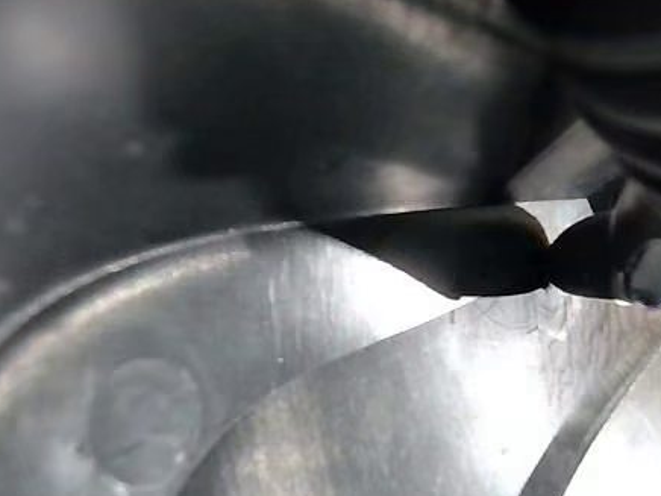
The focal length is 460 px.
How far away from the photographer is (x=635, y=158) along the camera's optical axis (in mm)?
64

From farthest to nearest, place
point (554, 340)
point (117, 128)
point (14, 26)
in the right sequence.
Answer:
point (554, 340) > point (117, 128) > point (14, 26)

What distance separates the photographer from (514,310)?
9.9 cm

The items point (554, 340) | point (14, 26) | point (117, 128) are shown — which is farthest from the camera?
point (554, 340)

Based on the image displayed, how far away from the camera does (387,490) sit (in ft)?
0.305

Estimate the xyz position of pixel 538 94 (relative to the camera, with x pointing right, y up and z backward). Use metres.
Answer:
(0.034, 0.025, -0.074)

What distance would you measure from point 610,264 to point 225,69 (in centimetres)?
7.1

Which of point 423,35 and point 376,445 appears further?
point 376,445

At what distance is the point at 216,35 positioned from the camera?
69 millimetres

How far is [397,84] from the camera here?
0.075 metres

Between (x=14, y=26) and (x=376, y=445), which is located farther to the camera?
(x=376, y=445)

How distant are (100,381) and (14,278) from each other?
0.025 metres

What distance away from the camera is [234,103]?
0.078m

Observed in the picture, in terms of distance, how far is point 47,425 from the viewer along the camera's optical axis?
0.247 ft

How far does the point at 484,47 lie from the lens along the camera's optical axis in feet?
0.222

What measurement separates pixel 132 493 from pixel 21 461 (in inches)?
0.66

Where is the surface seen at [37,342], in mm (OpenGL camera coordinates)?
(-51, -17, -85)

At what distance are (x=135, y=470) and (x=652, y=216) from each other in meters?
0.090

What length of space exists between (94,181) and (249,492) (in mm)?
61

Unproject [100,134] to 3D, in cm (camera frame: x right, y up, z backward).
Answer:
(-3.3, 1.6, -7.2)

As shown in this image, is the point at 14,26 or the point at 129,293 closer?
the point at 14,26

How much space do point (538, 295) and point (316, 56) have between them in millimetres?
70

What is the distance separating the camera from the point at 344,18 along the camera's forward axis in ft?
0.218
